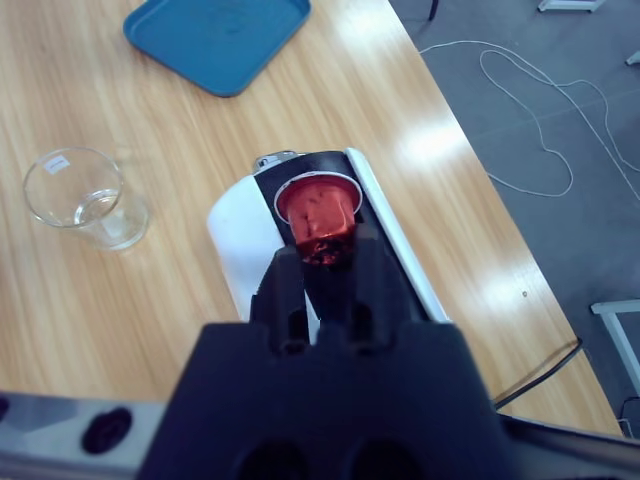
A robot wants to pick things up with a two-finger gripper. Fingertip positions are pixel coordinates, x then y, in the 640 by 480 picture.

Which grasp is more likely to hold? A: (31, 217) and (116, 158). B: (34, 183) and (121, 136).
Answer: A

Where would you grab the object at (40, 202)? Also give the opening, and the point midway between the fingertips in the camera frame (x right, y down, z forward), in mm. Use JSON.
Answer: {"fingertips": [[38, 230], [124, 163]], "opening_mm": 90, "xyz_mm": [-219, -53, 262]}

